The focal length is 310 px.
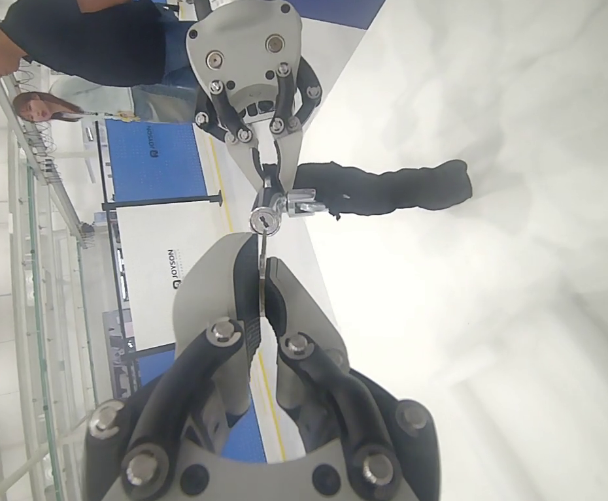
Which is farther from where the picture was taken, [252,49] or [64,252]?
[64,252]

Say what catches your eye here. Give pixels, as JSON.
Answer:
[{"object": "black sleeved cable", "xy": [382, 190]}, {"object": "small silver cylinder", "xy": [262, 219]}]

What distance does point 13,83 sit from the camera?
5371 millimetres

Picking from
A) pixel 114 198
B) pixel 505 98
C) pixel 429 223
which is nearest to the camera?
pixel 505 98

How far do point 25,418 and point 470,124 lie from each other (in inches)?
233.16

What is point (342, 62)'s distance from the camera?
1.423 metres

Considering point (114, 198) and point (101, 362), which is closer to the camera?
point (114, 198)

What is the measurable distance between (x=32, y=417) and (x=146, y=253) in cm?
350.8

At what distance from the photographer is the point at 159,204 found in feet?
10.113

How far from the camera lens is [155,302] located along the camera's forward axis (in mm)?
2772

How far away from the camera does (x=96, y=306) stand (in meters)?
4.965

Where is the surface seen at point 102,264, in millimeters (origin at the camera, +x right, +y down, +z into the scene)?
(-3633, 238, 5237)

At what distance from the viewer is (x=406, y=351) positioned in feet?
1.474

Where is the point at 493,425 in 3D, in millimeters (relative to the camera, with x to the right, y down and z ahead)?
(205, 189, 344)

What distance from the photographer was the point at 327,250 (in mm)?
592

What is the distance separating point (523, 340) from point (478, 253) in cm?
9.5

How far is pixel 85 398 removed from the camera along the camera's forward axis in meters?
4.441

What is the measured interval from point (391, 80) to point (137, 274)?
9.585 feet
